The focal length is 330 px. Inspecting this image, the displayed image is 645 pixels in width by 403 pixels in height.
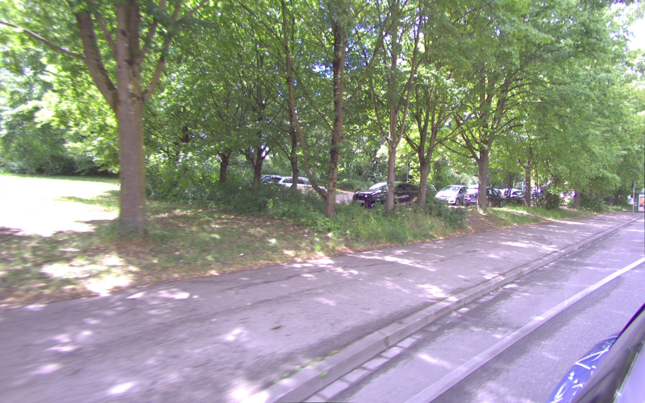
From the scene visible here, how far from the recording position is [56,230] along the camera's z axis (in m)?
6.71

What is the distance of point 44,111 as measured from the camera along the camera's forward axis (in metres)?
8.50

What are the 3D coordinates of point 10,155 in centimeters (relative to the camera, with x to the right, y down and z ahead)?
(-2984, -392, 3240)

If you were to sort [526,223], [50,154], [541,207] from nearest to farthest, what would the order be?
1. [526,223]
2. [541,207]
3. [50,154]

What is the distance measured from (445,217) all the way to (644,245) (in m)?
6.36

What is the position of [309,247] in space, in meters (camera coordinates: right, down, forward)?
(-0.19, 1.05, 7.26)

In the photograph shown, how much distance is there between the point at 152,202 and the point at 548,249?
13.3 metres

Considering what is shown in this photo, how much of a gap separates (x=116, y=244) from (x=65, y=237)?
55.1 inches

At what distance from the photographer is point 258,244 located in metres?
6.95

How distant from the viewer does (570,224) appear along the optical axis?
662 inches

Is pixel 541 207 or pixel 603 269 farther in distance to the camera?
pixel 541 207

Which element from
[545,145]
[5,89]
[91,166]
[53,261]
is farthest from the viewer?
[91,166]

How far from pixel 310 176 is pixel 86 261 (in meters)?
6.37

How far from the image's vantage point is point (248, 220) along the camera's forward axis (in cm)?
920

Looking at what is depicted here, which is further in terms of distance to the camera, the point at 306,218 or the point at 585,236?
the point at 585,236

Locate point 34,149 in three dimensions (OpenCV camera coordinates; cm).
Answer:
(-2621, -423, 3077)

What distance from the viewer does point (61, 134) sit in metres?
12.2

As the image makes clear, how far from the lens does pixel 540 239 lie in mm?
11039

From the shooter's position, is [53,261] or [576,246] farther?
[576,246]

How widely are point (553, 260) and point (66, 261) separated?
10014 millimetres

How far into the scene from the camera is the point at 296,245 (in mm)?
7231

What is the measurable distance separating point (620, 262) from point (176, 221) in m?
10.8

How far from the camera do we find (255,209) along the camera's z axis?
36.7ft
